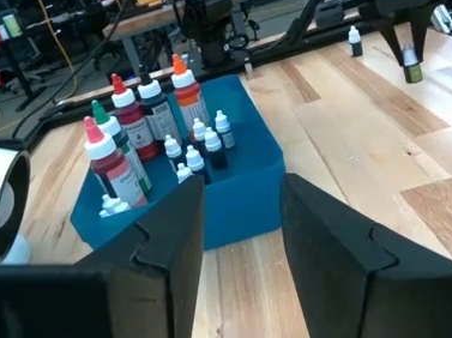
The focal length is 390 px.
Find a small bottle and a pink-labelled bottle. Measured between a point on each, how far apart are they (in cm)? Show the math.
Small bottle: pixel (215, 152), depth: about 44.2 cm
Pink-labelled bottle: pixel (112, 168), depth: about 37.2 cm
Offset in the image plane: about 10.0 cm
Depth offset = 44.2 - 37.2 = 7.0 cm
Straight-line distance = sqrt(offset in the image plane^2 + depth offset^2) = sqrt(10.0^2 + 7.0^2) = 12.2 cm
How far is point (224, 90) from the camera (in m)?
0.535
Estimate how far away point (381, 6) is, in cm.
37.8
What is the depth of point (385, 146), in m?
0.400
